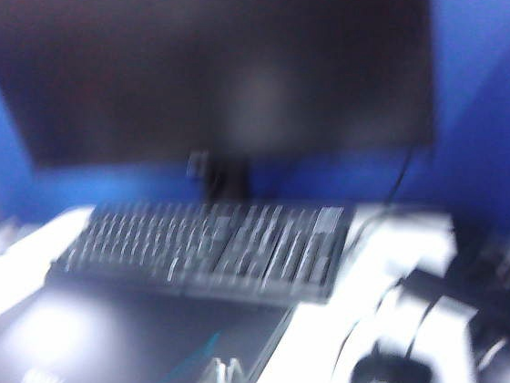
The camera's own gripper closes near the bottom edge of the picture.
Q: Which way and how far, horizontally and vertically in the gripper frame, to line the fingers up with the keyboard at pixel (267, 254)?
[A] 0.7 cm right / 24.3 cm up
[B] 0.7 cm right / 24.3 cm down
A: [B]
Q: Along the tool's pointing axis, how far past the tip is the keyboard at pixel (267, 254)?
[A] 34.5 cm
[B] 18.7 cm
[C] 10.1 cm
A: [A]
